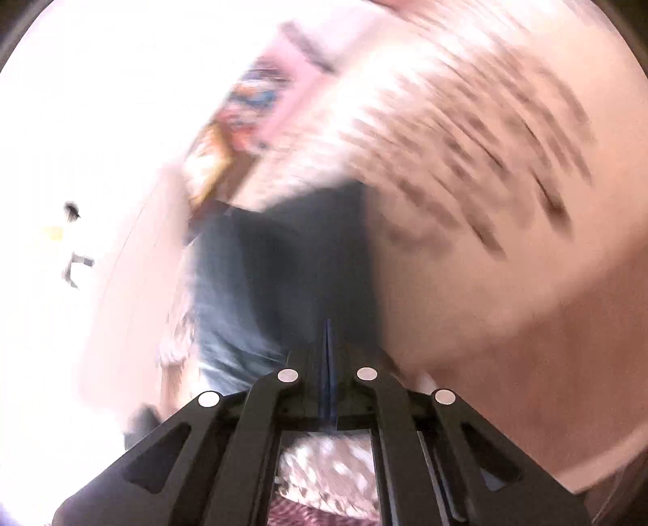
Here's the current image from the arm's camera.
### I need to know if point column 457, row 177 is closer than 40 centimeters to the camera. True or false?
true

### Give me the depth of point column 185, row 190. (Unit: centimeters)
130.6

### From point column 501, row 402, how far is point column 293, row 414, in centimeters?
14.8

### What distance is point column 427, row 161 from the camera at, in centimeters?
22.4

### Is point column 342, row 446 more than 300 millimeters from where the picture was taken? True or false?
false

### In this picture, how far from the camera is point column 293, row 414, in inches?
2.6

